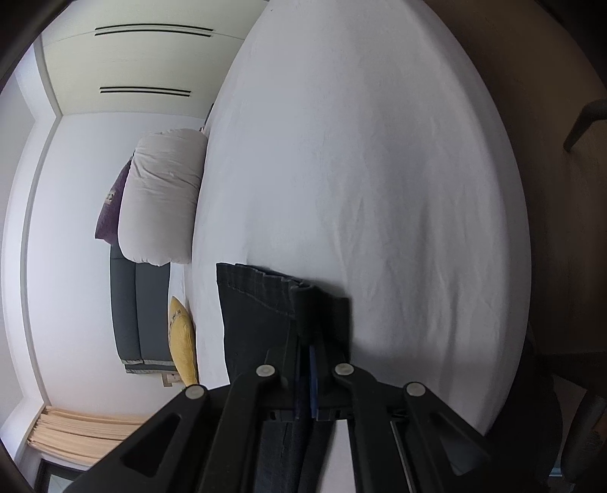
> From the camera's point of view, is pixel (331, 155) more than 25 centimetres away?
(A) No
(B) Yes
A
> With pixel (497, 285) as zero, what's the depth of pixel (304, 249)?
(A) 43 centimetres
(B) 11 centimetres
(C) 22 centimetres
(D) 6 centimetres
B
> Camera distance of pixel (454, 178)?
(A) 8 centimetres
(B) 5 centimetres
A
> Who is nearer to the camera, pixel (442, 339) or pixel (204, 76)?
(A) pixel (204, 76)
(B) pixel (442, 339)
B
